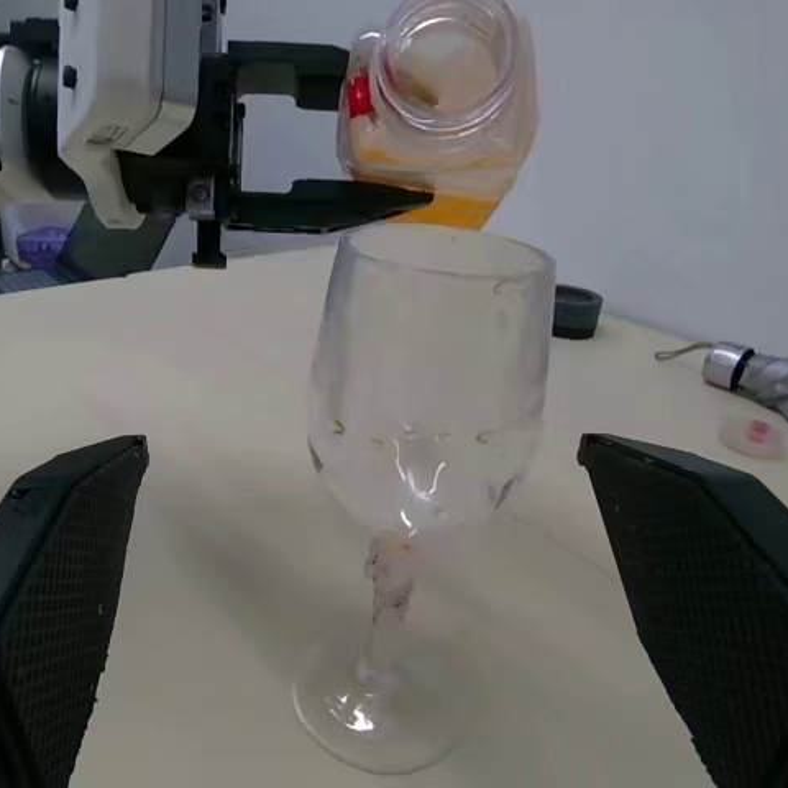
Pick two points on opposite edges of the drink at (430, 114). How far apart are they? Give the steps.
True size ≈ 6.2 cm
Edges: (340, 114), (537, 114)
Size in pixels = 537 − 340 = 197 px
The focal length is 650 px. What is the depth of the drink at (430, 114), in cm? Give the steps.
Depth = focal length × true size / size in pixels = 650 × 6.2 / 197 = 20.5 cm
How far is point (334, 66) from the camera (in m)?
0.22
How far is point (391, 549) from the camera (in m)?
0.21
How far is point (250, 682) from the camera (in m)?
0.25
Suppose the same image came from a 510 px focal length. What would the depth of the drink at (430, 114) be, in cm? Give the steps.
Depth = focal length × true size / size in pixels = 510 × 6.2 / 197 = 16.1 cm
